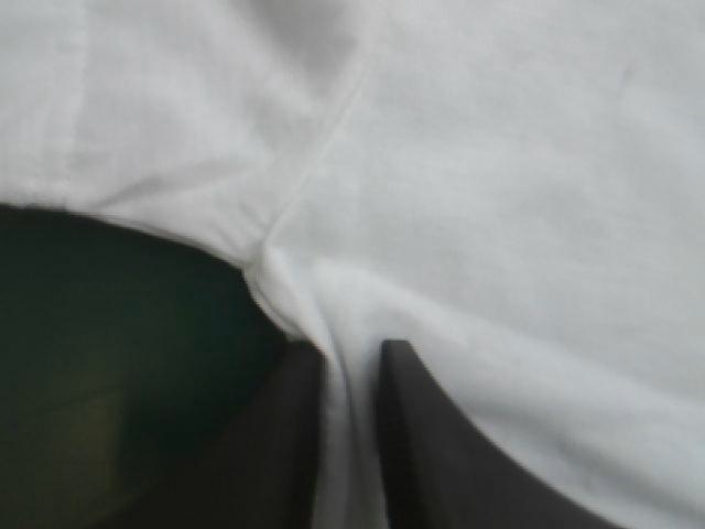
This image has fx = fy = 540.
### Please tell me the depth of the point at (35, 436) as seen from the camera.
110 millimeters from the camera.

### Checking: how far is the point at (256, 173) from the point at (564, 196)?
Straight line: 66 millimeters.

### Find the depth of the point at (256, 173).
It's 115 millimeters away.

